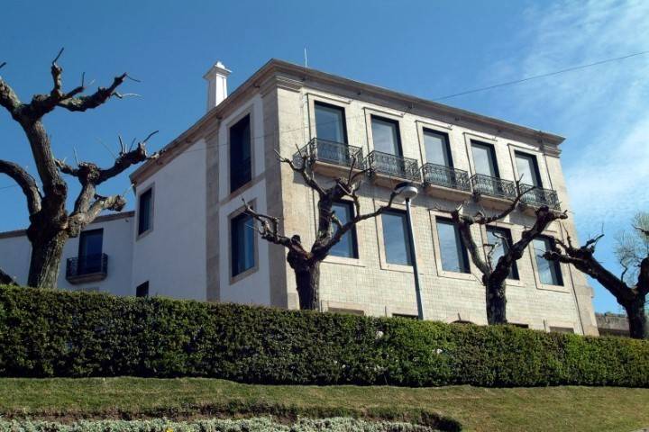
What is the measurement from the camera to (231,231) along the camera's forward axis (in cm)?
2562

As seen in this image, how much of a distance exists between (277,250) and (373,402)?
8.67 m

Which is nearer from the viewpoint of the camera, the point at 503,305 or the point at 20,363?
the point at 20,363

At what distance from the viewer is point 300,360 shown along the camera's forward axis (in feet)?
52.4

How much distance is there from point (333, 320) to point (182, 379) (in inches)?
155

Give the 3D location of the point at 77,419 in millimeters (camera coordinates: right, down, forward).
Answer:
(-3986, 3289, 11727)

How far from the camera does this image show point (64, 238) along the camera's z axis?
1584 cm

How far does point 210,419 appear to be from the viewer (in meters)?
12.6

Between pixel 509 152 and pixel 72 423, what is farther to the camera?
pixel 509 152

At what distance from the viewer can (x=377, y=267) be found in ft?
79.0

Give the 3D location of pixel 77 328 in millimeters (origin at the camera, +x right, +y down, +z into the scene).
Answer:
(-4765, 2161, 14016)

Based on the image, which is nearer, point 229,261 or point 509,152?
point 229,261

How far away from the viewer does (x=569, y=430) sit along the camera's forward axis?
15.4 metres

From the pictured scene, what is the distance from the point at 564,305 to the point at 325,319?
1500 centimetres

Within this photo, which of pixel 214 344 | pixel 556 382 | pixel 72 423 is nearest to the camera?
pixel 72 423

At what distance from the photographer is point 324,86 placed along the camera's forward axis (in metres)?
26.5

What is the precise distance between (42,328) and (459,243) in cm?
1692

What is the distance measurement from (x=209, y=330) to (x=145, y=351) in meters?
1.40

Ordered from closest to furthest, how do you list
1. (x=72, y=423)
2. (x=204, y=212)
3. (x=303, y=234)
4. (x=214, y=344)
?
(x=72, y=423) → (x=214, y=344) → (x=303, y=234) → (x=204, y=212)

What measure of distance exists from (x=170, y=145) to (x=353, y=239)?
10475mm

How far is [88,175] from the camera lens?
17.2 metres

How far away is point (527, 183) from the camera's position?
101 feet

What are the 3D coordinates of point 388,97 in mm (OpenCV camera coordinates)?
(2477, -4555, 27969)
